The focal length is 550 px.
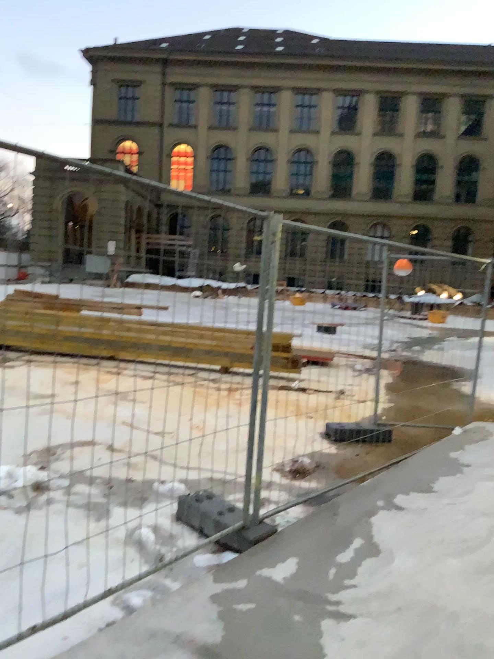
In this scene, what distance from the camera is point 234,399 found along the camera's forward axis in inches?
119

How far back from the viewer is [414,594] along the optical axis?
2664 mm

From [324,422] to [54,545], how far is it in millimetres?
1867

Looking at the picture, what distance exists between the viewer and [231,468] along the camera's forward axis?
308cm

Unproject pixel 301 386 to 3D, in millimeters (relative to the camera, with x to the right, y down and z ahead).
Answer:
(359, 416, 3564)

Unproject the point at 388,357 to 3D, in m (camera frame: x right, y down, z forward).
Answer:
(1.14, 0.28, 4.38)

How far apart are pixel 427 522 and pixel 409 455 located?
1.24 m

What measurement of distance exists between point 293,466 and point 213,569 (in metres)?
0.95

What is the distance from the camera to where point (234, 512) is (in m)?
3.20

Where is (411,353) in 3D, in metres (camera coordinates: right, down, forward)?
(1.41, 0.26, 4.64)

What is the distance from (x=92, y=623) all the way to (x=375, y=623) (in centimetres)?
126

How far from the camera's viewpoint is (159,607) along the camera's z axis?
253 cm

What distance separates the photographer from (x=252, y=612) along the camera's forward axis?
8.16 feet

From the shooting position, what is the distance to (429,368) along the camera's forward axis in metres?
4.89

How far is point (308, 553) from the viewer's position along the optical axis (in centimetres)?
301

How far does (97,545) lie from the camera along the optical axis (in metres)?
3.05

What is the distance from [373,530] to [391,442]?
1.42 m
